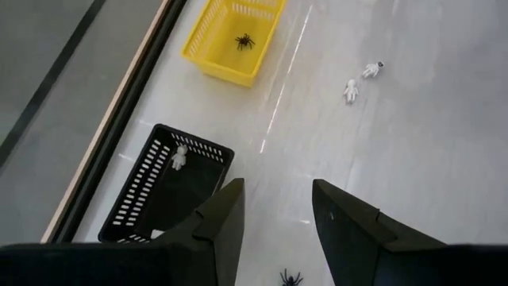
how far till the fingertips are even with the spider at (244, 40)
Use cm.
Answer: Approximately 35.9 centimeters.
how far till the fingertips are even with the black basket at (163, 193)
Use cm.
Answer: Approximately 21.7 centimeters.
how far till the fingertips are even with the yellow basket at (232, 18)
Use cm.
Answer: Approximately 38.9 centimeters.
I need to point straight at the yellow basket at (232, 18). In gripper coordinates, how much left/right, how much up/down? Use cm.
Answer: Go 5.3 centimeters to the left and 11.0 centimeters up.
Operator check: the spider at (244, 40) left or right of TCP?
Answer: Left, no doubt.
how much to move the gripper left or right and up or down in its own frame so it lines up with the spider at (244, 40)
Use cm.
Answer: Aligning the claw with the spider at (244, 40) in the end effector's frame takes 3.2 centimeters to the left and 7.4 centimeters up.
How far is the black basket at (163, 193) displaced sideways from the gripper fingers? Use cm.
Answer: It's 14.1 centimeters to the left.
